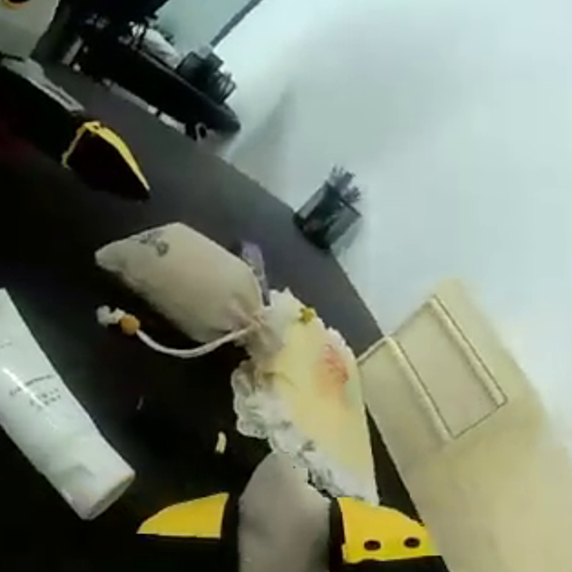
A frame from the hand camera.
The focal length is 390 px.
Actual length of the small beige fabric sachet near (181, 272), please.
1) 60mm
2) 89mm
2
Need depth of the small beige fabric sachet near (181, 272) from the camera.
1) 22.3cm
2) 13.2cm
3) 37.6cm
1
